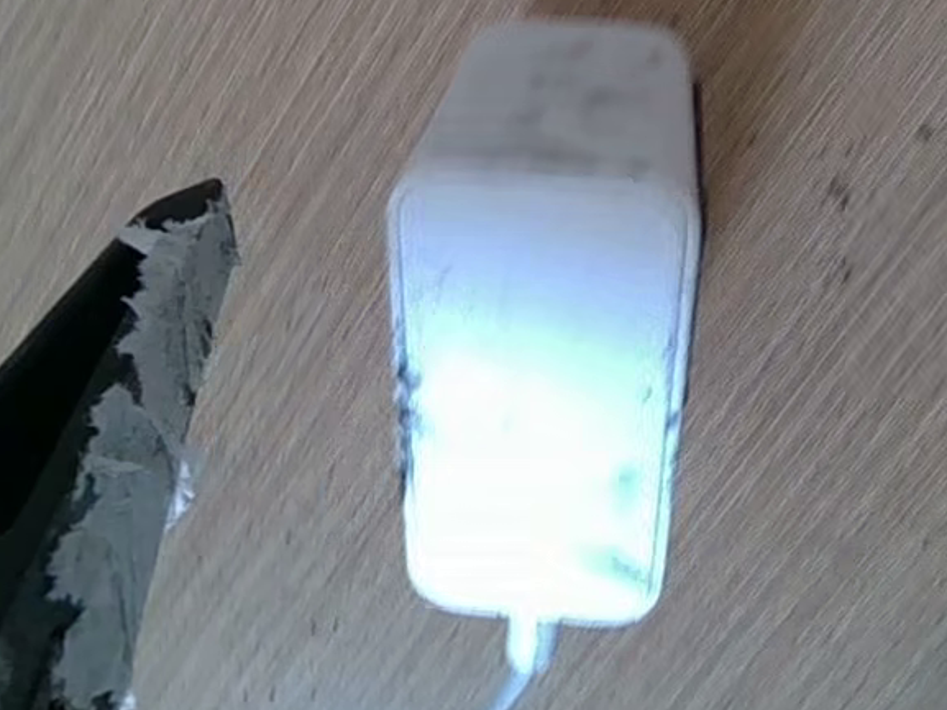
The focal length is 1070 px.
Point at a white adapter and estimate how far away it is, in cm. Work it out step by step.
Pixel: (544, 318)
Endpoints: (396, 411), (679, 437)
Span in the image = √((679 - 396)² + (437 - 411)²) = 284 px
Real span ≈ 2.8 cm
Distance from the camera = focal length × real span / span in the image = 1070 × 2.8 / 284 = 10.5 cm
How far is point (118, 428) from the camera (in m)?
0.09
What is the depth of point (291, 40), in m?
0.16
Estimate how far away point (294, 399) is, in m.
0.17
